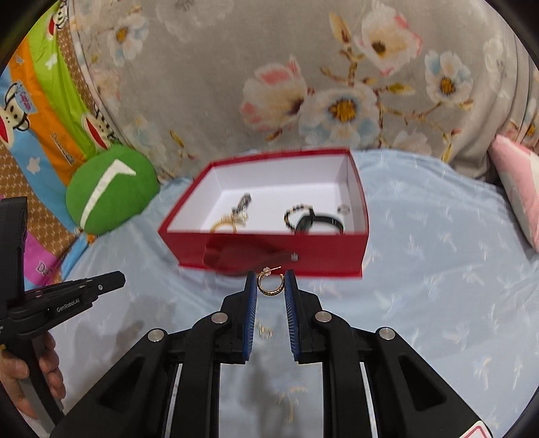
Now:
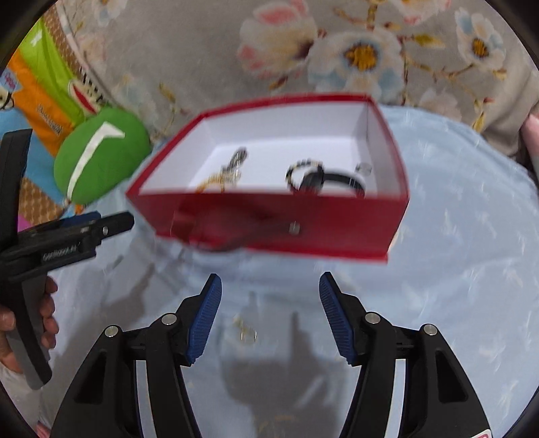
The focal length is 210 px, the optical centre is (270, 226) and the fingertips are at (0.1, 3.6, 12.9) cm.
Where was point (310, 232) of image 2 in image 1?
[305, 259]
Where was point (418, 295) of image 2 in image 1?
[387, 298]
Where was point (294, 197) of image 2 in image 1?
[293, 236]
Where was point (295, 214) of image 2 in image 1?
[294, 248]
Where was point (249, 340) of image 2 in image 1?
[266, 336]
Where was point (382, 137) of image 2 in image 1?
[356, 185]
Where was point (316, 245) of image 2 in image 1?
[310, 269]
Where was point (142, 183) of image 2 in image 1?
[168, 223]
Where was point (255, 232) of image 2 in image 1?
[267, 260]
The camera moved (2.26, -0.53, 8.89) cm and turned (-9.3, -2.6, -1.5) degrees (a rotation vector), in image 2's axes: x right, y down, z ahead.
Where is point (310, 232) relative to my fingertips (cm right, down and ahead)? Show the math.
Same point in image 1: (305, 259)
Lens distortion: small
Corrected for the turn = (305, 259) rotated by (9.3, 2.6, 1.5) degrees = (314, 226)
Parallax in y = 226 − 232 = -6 px, too small to triangulate
Depth by eye ≈ 19.4 cm
Right of the camera = (x − centre x) × depth / focal length = (310 − 270) × 19.4 / 210 = 3.7 cm
Down from the camera = (y − centre y) × depth / focal length = (232 − 226) × 19.4 / 210 = 0.6 cm
Offset = (right, down, depth) − fingertips = (3.7, 0.6, 19.4) − (0.1, 3.6, 12.9) = (3.6, -3.0, 6.5) cm
Between the fingers? no
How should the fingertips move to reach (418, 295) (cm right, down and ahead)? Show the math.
Same point in image 1: (387, 298)
Lens distortion: large, but it has little effect on this depth
Corrected for the turn = (387, 298) rotated by (9.3, 2.6, 1.5) degrees = (393, 266)
Parallax in y = 266 − 295 = -29 px
Pixels from centre = 266 − 226 = 40 px
Depth = (focal length × move down − pixels from centre × move ahead) / parallax = (210 × (-0.53) − 40 × 8.89) / (-29) = (-111.3 − 355.6) / (-29) = -466.9 / (-29) = 16.1 cm
Right of the camera ≈ 14.6 cm
Down from the camera ≈ 6.9 cm
Offset = (right, down, depth) − fingertips = (14.6, 6.9, 16.1) − (0.1, 3.6, 12.9) = (14.5, 3.3, 3.2) cm
Between the fingers? no
